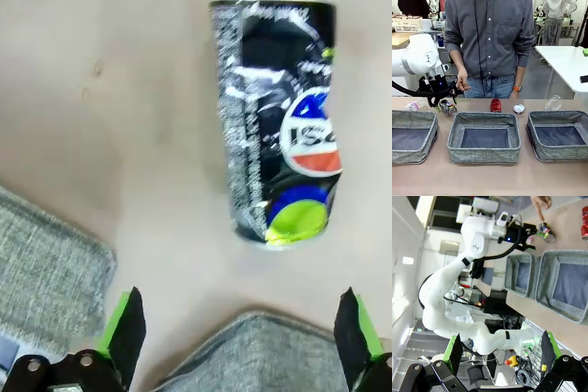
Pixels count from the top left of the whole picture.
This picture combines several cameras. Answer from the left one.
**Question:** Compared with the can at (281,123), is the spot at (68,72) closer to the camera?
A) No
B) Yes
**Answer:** A) No

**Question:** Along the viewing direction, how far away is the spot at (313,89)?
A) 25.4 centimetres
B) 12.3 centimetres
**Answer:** B) 12.3 centimetres

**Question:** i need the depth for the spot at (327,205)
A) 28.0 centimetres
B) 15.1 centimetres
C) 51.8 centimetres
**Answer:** B) 15.1 centimetres

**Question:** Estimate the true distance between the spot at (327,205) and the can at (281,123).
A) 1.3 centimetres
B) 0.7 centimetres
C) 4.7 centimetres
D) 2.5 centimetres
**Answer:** C) 4.7 centimetres

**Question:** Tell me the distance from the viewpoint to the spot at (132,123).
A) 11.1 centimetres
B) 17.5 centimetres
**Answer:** B) 17.5 centimetres

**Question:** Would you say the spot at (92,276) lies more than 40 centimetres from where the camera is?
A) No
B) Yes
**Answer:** A) No

